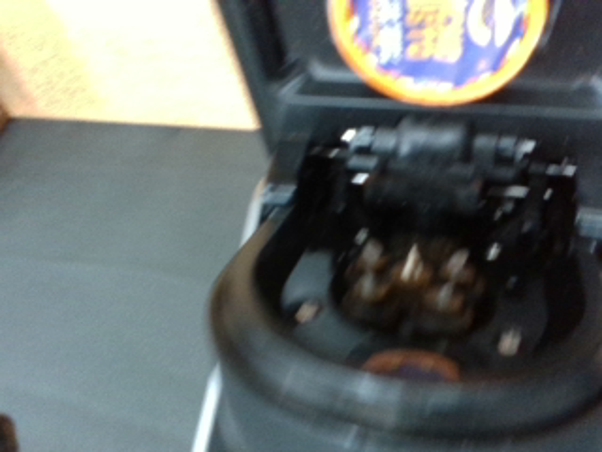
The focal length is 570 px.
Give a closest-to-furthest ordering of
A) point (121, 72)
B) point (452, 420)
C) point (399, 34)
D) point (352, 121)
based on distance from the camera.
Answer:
point (452, 420)
point (399, 34)
point (352, 121)
point (121, 72)

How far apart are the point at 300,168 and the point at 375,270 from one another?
5.8 centimetres

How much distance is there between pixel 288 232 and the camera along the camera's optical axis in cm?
17.9

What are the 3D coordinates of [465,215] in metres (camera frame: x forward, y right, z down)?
(0.164, 0.044, -0.003)

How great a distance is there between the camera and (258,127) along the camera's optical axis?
195mm

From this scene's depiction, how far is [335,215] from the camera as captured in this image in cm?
20.1

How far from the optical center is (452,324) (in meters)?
0.14

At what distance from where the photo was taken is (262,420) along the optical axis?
4.79 inches

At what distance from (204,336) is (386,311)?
0.35m

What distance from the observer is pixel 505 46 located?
0.14 m

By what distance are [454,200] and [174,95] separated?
19.53 inches

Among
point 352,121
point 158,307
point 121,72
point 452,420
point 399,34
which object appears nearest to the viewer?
point 452,420

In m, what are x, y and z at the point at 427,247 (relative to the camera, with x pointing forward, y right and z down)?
(0.162, 0.033, 0.006)

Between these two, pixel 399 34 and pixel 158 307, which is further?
pixel 158 307

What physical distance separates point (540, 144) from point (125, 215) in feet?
1.53

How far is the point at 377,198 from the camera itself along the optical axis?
0.17 meters

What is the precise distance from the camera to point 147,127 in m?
0.65

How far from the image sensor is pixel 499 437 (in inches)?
4.27

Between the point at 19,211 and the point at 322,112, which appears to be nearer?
the point at 322,112

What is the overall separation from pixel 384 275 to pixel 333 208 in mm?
59

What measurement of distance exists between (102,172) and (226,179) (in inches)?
5.59

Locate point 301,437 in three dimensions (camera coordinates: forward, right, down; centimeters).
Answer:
(11.5, -0.2, 4.2)
